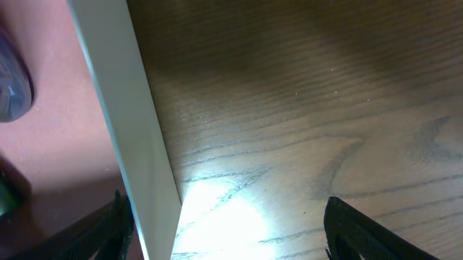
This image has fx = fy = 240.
In the wrist view, how should the gripper be shifted to sit in line with the blue bottle at (17,93) (cm)? Left: 14.3 centimetres; up: 2.8 centimetres.
Along the viewing direction, how far away is the blue bottle at (17,93) (cm)? About 15.6 centimetres.
